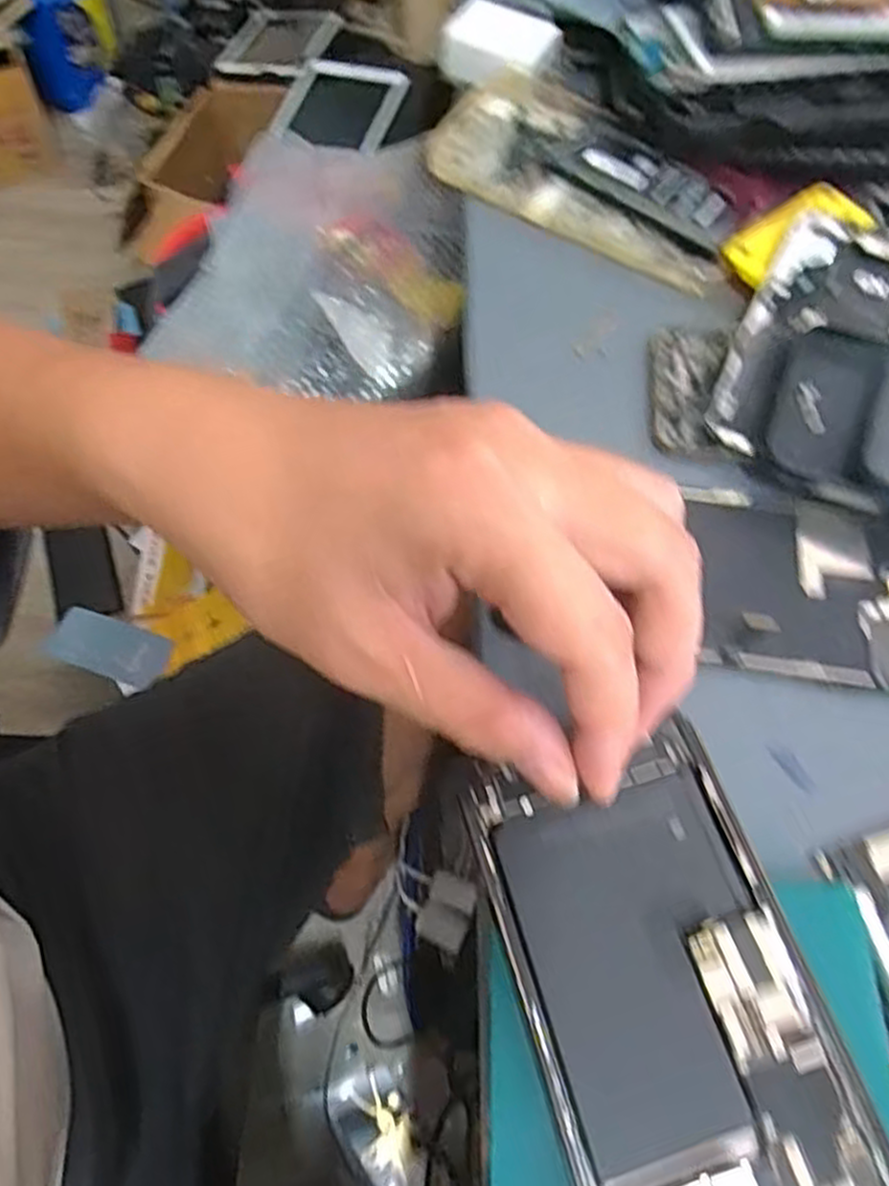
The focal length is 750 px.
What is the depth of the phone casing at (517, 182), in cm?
37.3
